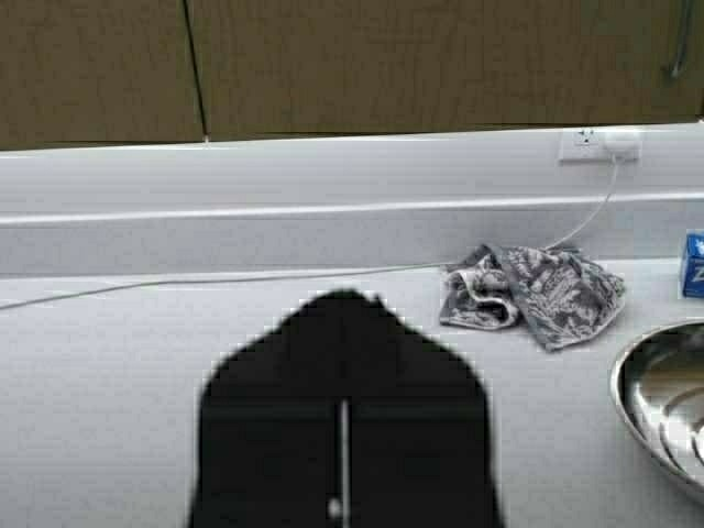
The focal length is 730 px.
**Question:** What distance is pixel column 360, row 279 from the camera at? Reply in plain English.
**Answer:** Its depth is about 1.021 m.

**Question:** Measure pixel column 360, row 279 to pixel column 184, row 48, straight line. Reply in plain English.
**Answer:** approx 0.486 m

**Question:** How much more depth does pixel column 606, row 449 have than pixel column 184, row 48? Reply in plain English.
**Answer:** 0.115 m farther.

**Question:** hey which is further back, pixel column 677, row 87 or pixel column 446, row 331
Reply in plain English.
**Answer:** pixel column 446, row 331

